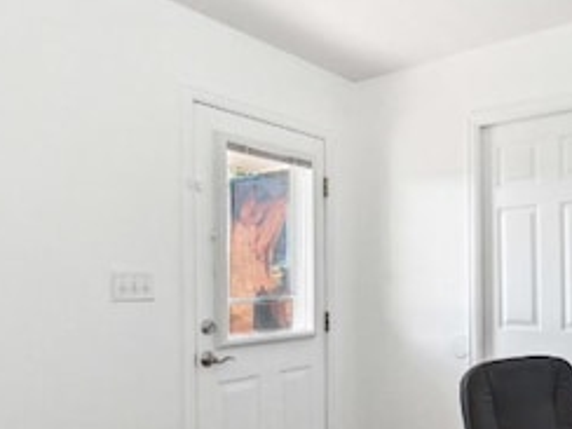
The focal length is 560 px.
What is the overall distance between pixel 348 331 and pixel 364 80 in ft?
4.99

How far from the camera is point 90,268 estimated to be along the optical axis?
244 cm

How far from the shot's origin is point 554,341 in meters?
2.49

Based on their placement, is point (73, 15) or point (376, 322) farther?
point (376, 322)

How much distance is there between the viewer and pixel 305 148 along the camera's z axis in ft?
10.6

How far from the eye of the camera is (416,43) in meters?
2.97

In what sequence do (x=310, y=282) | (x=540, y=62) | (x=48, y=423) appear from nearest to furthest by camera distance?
(x=48, y=423) → (x=540, y=62) → (x=310, y=282)

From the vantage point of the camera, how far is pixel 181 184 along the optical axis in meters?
2.73

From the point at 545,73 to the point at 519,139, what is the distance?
34 centimetres

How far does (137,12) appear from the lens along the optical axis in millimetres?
2701

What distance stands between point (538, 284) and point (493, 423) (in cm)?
121

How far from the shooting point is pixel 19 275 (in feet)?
7.47

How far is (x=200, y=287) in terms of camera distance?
2.73m

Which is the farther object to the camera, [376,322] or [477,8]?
[376,322]

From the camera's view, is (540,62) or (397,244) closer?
(540,62)

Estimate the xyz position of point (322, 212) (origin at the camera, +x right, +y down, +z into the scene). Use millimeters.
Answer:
(254, 3, 3272)

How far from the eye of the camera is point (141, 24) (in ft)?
8.89

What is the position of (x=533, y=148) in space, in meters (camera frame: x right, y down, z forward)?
(1.28, -0.34, 2.71)

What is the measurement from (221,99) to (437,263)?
1.37 m

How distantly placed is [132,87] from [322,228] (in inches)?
46.7

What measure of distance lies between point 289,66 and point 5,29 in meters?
1.32

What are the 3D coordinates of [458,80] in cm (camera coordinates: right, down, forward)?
(97, -72, 304)

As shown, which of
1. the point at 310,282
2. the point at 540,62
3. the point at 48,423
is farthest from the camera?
the point at 310,282
